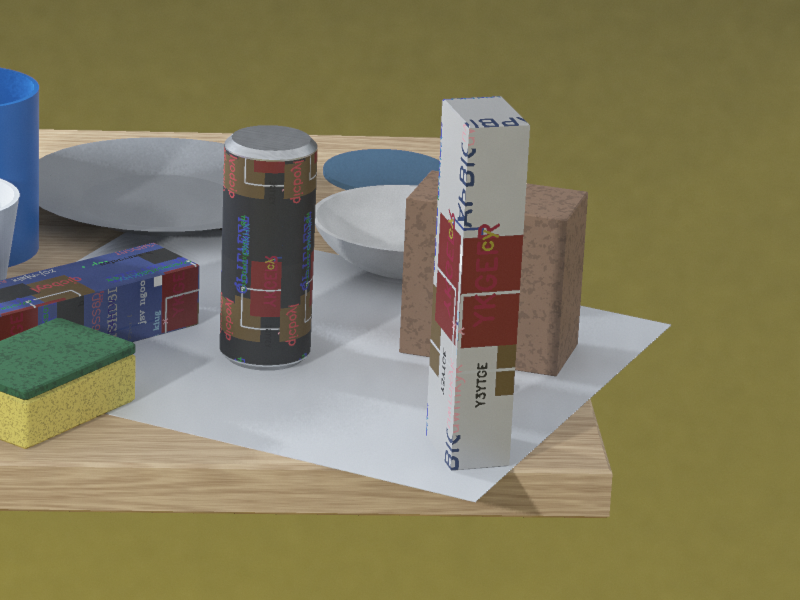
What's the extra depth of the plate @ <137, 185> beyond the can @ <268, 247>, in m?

0.31

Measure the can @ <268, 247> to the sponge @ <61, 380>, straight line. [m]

0.15

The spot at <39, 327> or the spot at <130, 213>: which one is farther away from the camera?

spot at <130, 213>

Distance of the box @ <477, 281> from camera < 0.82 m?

No

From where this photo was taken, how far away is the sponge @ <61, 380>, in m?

1.72

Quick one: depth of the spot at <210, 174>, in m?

2.12

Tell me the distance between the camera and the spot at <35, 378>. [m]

1.71

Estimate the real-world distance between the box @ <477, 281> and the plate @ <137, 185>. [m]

0.48

